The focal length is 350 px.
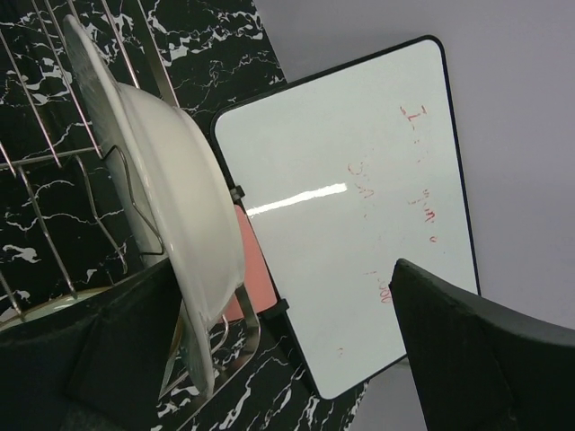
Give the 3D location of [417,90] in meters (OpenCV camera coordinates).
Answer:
(0.151, -0.155, 0.419)

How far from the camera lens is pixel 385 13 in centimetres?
43.3

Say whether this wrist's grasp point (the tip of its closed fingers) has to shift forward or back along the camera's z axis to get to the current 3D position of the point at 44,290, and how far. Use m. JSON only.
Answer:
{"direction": "forward", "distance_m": 0.115}

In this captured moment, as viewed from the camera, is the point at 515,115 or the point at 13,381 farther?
the point at 515,115

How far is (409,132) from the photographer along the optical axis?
429mm

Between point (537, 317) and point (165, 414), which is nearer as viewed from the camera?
point (165, 414)

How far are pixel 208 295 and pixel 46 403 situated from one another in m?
0.056

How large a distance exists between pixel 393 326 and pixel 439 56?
0.360 meters

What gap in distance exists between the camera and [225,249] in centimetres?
12.6

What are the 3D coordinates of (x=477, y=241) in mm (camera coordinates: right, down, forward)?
(276, 32, 517)

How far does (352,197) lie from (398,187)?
6.6 cm

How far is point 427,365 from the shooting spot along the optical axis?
0.109 meters

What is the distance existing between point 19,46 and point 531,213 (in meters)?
0.575

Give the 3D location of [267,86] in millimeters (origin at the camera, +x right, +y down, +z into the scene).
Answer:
(-34, -191, 504)

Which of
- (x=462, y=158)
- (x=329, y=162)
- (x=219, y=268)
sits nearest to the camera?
(x=219, y=268)

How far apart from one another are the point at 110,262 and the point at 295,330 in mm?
236

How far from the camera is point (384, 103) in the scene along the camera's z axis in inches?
16.09

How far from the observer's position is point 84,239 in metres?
0.291

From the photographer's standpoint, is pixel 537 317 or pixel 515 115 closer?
pixel 515 115

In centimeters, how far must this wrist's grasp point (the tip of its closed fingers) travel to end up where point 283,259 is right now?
26.3

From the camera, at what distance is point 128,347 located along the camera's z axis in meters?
0.095

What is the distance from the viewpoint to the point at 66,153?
28.6 centimetres

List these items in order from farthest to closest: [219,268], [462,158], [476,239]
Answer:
[476,239] > [462,158] > [219,268]

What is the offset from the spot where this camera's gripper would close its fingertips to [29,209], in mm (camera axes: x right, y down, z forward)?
(-197, -27, 115)

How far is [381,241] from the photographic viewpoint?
1.494 ft

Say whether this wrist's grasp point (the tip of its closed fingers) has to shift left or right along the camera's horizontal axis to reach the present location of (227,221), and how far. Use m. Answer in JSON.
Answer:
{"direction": "left", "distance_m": 0.021}

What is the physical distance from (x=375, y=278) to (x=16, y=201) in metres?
0.389
